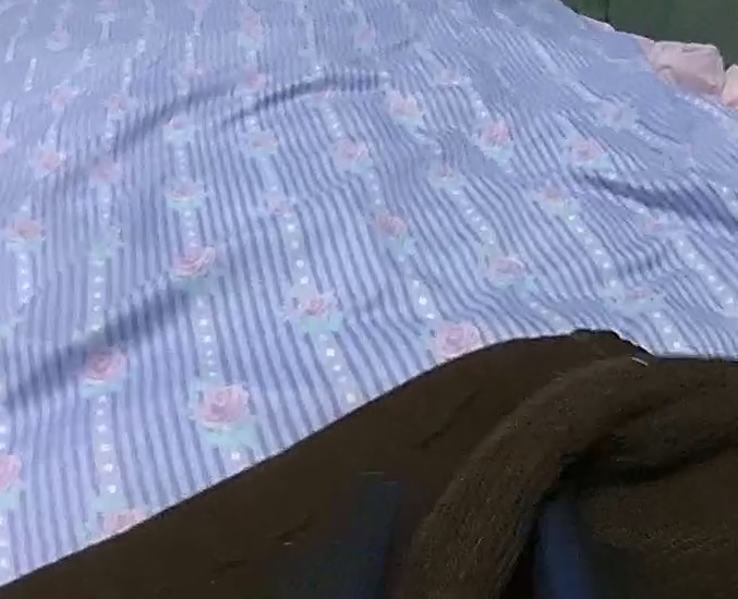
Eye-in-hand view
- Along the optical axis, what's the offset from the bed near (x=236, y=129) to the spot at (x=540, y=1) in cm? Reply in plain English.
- 23.8 cm more distance.
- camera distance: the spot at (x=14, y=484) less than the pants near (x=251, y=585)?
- no
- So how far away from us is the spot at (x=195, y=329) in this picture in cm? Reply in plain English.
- 31.0 cm.
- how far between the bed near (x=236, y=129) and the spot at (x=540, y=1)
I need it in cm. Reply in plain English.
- About 42.5 cm apart.
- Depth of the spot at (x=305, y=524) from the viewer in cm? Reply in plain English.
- Roughly 21.0 cm.
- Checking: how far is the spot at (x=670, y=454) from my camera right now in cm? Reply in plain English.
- I'd say 16.5 cm.
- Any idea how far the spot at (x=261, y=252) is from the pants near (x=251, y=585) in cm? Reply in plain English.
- About 19.2 cm apart.
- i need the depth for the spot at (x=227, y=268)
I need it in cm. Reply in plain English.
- It's roughly 34.1 cm from the lens.
